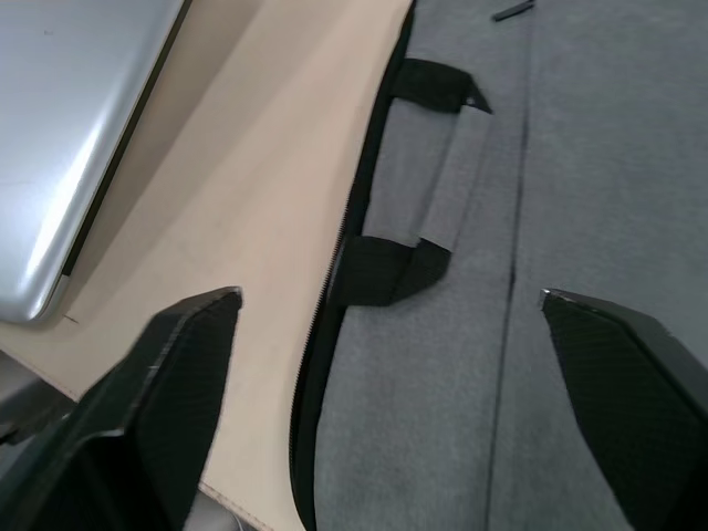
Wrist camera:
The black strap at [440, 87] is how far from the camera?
It's roughly 23.6 cm from the lens.
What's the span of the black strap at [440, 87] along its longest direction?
around 5.3 cm
